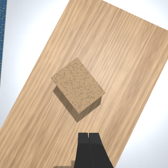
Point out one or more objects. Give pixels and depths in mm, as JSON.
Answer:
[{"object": "box", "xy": [77, 85], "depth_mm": 355}]

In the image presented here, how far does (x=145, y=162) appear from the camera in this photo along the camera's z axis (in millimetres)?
423

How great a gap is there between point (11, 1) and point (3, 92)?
0.754 feet

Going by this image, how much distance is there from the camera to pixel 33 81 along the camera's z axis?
17.66 inches

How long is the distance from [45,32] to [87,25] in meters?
0.10

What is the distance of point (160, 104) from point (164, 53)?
12.0 cm

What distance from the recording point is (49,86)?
447 mm

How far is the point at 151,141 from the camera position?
0.43 m

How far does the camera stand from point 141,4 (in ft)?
1.53

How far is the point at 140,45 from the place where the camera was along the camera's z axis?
45.4cm

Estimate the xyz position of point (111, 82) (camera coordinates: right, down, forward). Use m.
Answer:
(0.065, -0.002, 0.445)

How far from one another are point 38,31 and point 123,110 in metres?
0.28

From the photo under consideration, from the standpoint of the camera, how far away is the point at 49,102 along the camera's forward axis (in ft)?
1.45

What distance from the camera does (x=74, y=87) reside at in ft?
1.16

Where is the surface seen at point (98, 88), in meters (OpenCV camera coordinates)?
(0.027, 0.008, 0.354)
